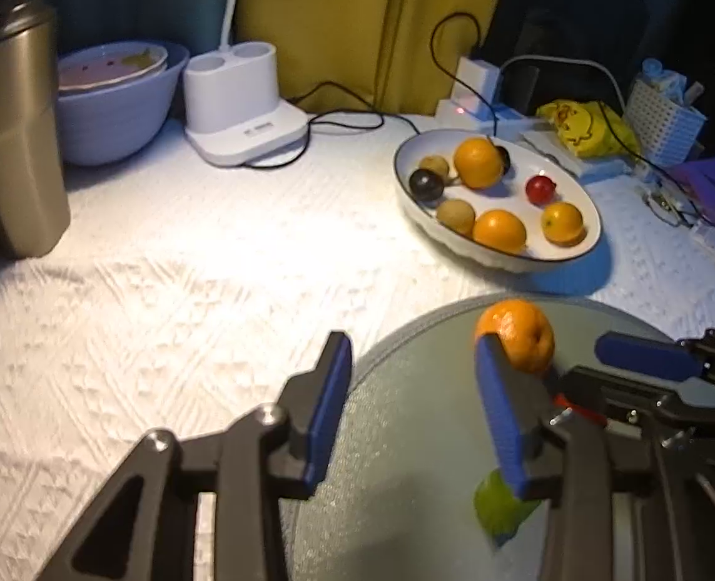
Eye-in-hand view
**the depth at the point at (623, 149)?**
Measured from the camera, the point at (623, 149) is 36.5cm away.

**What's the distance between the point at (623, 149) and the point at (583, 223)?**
The real-world distance between the point at (623, 149) and the point at (583, 223) is approximately 20.4cm.

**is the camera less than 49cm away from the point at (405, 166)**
Yep

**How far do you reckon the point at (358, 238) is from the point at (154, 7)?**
From the point at (358, 238) to the point at (154, 7) it is 30.0cm.

